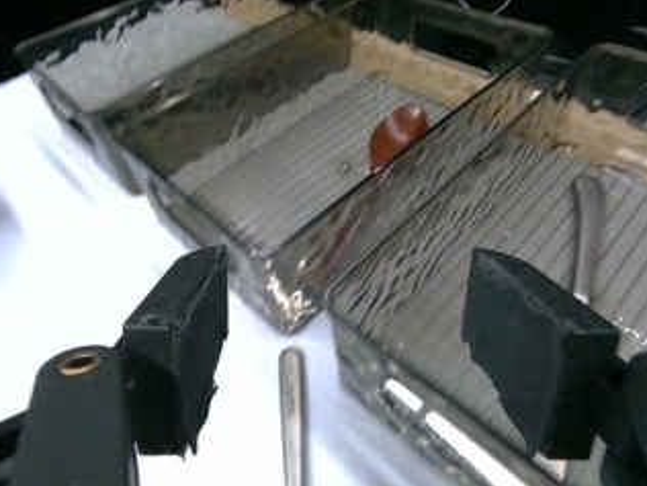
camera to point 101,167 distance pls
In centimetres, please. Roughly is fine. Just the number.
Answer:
38
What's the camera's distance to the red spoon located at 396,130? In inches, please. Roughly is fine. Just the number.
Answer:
13
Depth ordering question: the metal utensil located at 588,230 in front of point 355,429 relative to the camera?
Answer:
no
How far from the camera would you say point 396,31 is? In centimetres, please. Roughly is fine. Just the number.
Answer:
39
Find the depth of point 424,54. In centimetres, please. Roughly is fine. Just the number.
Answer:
39
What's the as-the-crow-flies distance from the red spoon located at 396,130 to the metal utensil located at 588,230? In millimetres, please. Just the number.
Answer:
143
